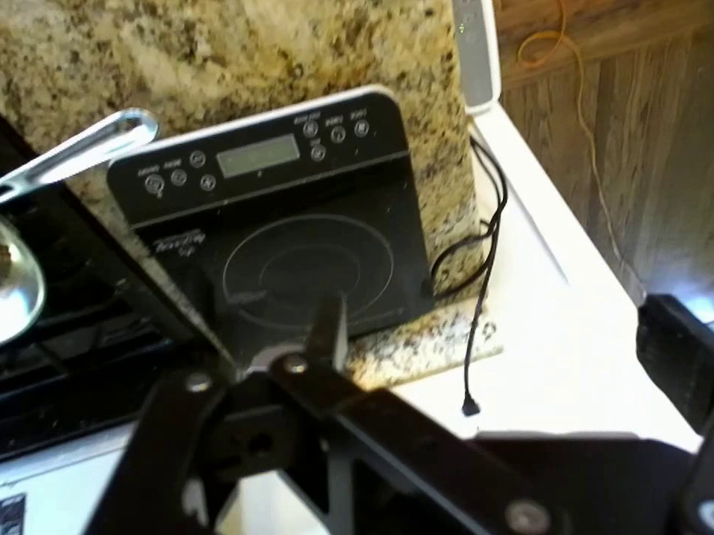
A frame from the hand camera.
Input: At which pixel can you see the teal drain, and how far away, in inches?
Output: not found
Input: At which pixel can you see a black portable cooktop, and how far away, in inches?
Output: (308, 253), 24.4 in
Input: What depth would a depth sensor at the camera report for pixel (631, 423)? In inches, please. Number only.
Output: 28.5
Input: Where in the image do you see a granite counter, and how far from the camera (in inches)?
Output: (248, 52), 21.4 in
